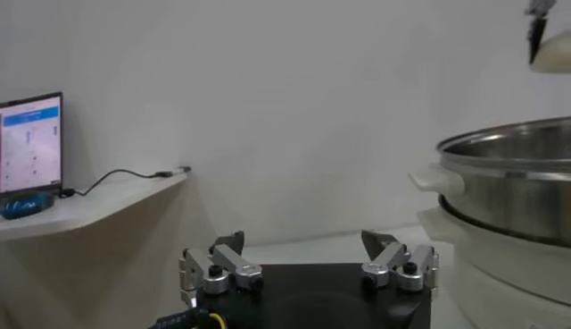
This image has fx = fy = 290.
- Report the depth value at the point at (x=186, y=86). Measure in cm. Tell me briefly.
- Roughly 69.0 cm from the viewpoint.
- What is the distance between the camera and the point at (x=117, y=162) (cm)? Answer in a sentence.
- That's 74.4 cm.
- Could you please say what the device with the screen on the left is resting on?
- It is resting on a white shelf-like surface.
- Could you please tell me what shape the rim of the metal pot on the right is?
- Round
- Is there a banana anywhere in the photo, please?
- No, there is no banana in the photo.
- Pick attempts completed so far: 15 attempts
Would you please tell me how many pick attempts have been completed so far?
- So far, 15 attempts have been completed.
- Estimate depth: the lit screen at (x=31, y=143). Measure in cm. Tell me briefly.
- 69.8 cm from the camera.
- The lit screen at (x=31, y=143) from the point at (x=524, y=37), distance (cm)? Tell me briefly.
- Around 112.1 cm.
